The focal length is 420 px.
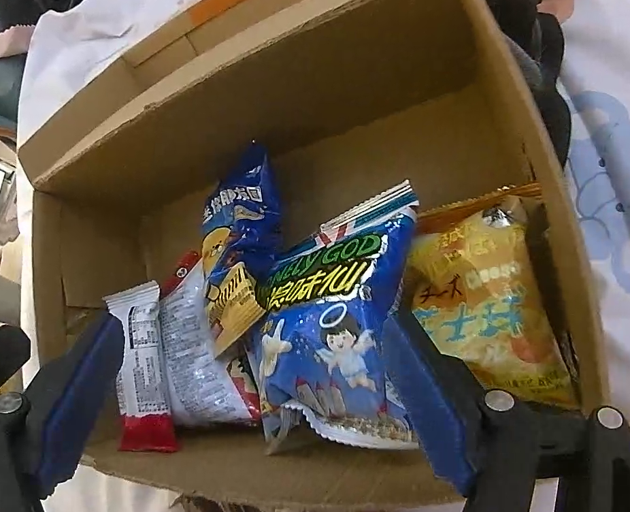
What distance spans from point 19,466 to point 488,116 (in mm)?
246

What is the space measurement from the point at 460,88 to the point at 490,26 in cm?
10.1

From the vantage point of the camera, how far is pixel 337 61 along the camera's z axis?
17.6 cm

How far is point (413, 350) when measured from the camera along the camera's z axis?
9.8cm

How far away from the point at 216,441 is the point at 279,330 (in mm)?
104

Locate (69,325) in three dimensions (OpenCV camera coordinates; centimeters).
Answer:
(-15.8, 4.9, 23.8)

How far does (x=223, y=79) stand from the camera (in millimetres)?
173

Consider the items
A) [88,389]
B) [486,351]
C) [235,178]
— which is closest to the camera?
[88,389]

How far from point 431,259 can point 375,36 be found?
0.322 ft

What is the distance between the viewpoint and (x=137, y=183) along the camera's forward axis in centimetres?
25.9

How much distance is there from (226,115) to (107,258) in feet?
0.494

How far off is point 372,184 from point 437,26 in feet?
0.331

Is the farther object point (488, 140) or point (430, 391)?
point (488, 140)

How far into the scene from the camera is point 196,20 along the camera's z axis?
0.310 m

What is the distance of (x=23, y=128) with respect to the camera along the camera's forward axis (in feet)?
1.395

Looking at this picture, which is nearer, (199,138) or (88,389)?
(88,389)

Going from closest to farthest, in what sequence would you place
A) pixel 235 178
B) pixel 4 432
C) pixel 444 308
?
pixel 4 432, pixel 444 308, pixel 235 178

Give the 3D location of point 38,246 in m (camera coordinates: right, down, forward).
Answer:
(-0.176, -0.002, 0.228)

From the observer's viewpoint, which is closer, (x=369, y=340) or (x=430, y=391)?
(x=430, y=391)

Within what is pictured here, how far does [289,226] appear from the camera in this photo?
0.260 meters

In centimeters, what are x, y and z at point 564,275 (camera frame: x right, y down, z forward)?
(9.1, 0.9, 13.3)

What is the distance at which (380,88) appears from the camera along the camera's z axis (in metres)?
0.207

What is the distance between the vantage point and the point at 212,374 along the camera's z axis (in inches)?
9.55
